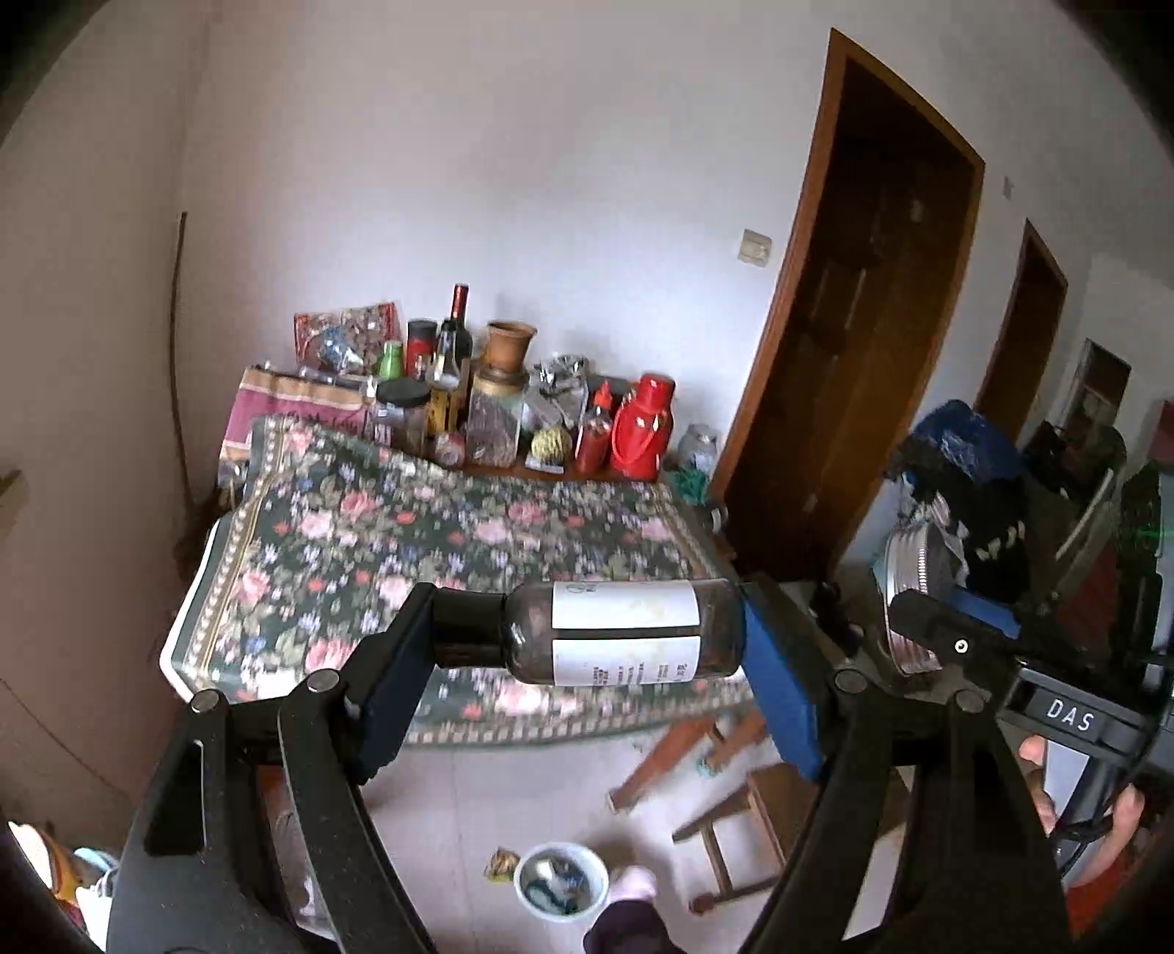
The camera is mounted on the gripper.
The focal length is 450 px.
> Edge to edge, how wide is the red thermos jug seen at (642, 428)?
A) 5.0 centimeters
B) 10.1 centimeters
B) 10.1 centimeters
> Longest side of the red thermos jug seen at (642, 428) — how long?
A) 6.9 centimeters
B) 19.2 centimeters
C) 11.5 centimeters
D) 31.8 centimeters
B) 19.2 centimeters
> what is distance of the red thermos jug seen at (642, 428) to the camera
A) 55.5 centimeters
B) 109.1 centimeters
C) 153.0 centimeters
D) 77.8 centimeters
D) 77.8 centimeters
> Can you tell how far the clay pot seen at (507, 346) is from the camera?
A) 222.0 centimeters
B) 103.2 centimeters
C) 151.4 centimeters
D) 70.4 centimeters
D) 70.4 centimeters
